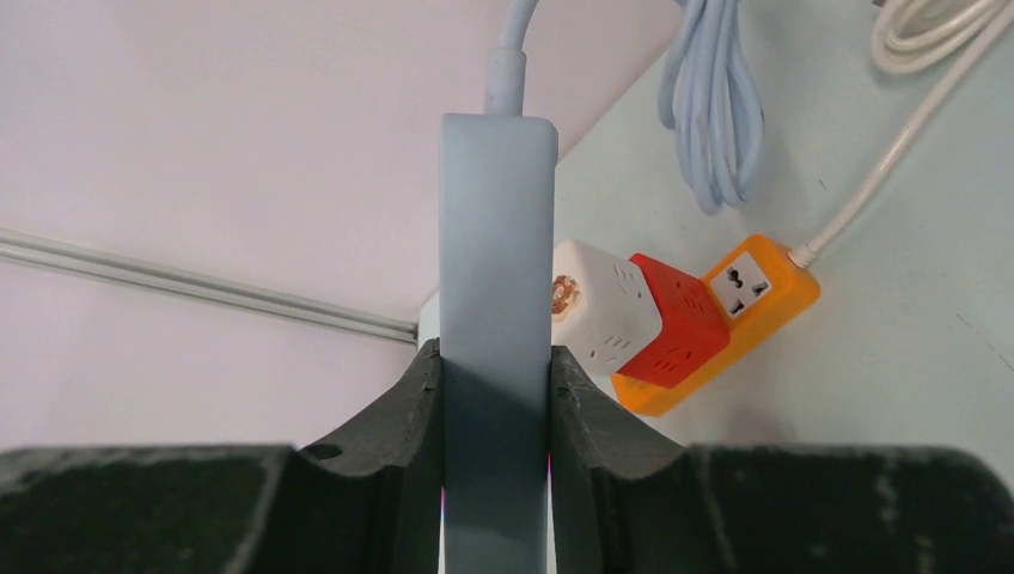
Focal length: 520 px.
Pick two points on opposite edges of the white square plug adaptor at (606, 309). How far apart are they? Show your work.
True size ≈ 7.3 cm
Edges: (605, 375), (608, 253)
Apparent size = √((608 - 605)² + (375 - 253)²) = 122 px
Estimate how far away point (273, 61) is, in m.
0.49
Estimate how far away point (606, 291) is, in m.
0.28
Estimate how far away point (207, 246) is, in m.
0.71
